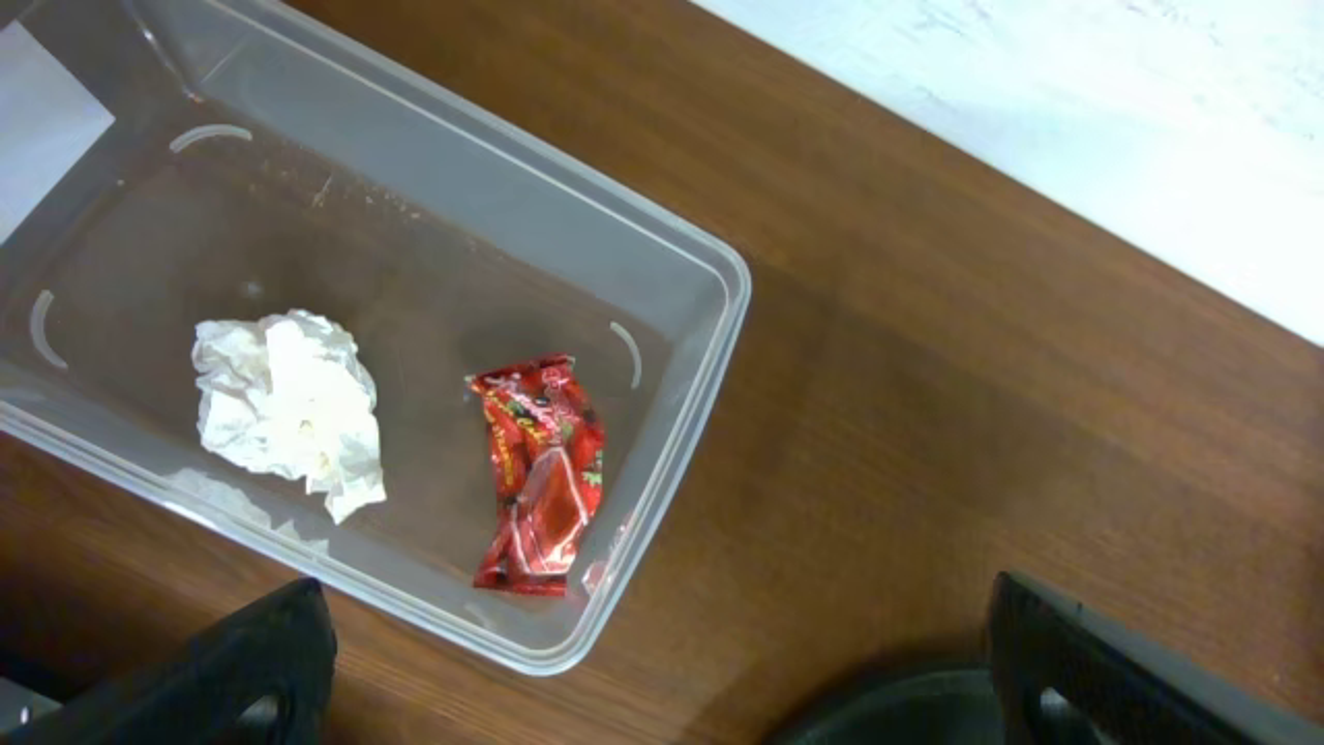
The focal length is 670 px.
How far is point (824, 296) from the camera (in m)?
0.406
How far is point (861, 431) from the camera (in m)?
0.390
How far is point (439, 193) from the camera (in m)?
0.348
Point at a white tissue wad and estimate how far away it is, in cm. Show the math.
Position in the image: (286, 423)
Endpoints: (199, 428), (372, 411)
Span in the image = sqrt((372 - 199)^2 + (428 - 411)^2) = 174 px
Actual span ≈ 8.1 cm
Depth = focal length * actual span / span in the image = 670 * 8.1 / 174 = 31.2 cm
